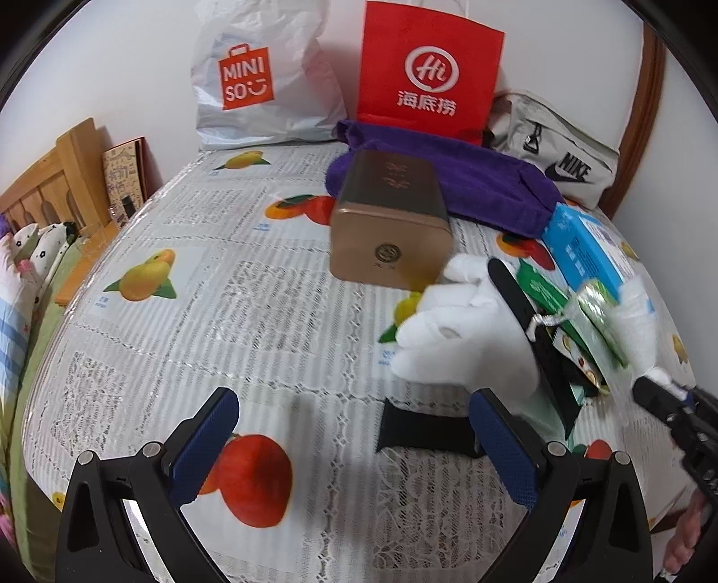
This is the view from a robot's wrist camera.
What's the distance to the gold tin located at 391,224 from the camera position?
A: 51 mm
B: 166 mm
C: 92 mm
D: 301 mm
B
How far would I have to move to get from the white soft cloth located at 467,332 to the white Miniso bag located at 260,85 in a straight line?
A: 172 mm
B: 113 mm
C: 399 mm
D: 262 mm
C
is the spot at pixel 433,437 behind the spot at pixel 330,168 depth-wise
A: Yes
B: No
B
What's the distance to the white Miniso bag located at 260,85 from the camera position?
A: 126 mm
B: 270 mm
B
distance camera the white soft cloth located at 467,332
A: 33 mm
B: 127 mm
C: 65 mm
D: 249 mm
B
